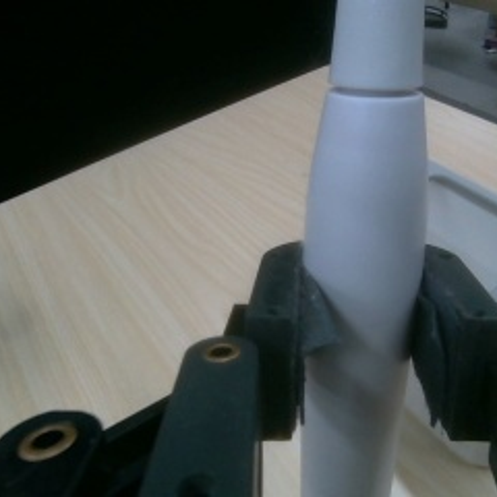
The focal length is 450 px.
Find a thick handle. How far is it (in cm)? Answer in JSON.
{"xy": [363, 208], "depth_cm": 8.1}
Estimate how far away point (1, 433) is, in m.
0.277
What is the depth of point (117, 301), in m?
0.343
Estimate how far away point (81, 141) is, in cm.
81.5
